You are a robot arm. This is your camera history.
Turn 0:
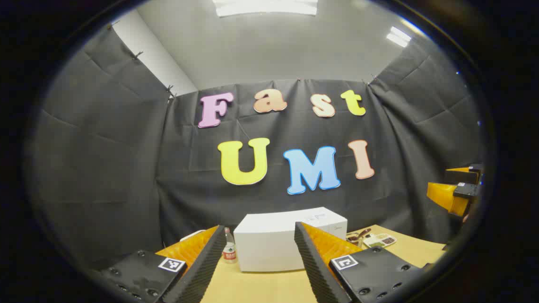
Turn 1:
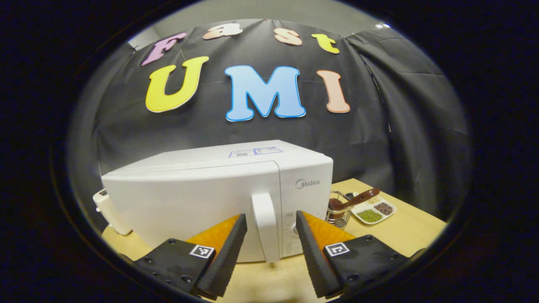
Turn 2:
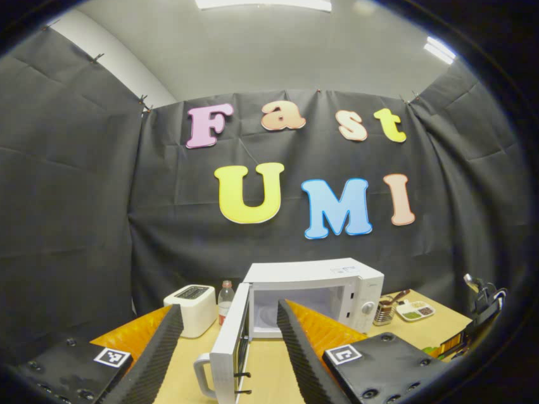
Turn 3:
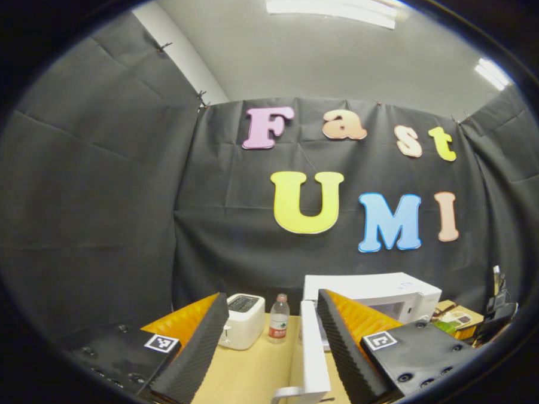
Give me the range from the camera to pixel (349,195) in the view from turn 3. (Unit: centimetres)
Approximately 88 centimetres
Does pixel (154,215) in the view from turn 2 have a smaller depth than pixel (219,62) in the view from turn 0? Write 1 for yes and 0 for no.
1
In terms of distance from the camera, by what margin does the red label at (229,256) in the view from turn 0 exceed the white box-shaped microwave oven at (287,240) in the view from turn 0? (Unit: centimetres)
Approximately 8 centimetres
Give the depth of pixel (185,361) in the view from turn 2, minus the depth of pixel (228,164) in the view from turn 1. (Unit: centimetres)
23 centimetres
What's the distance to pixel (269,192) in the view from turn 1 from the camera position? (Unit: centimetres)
Approximately 15 centimetres
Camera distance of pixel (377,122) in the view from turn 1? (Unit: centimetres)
Approximately 67 centimetres
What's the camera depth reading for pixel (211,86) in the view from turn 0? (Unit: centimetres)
Approximately 253 centimetres
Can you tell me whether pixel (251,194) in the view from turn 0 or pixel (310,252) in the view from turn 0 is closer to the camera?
Pixel (310,252) in the view from turn 0
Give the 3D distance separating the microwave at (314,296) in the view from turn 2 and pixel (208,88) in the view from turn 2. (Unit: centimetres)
Approximately 285 centimetres
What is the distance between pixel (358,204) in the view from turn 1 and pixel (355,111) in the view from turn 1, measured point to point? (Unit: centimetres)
Approximately 67 centimetres
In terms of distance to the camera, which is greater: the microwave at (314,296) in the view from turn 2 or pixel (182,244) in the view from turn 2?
Pixel (182,244) in the view from turn 2
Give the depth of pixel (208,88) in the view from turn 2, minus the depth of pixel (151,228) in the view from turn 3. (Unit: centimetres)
153 centimetres
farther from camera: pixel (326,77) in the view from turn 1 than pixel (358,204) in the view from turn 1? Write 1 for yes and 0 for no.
1
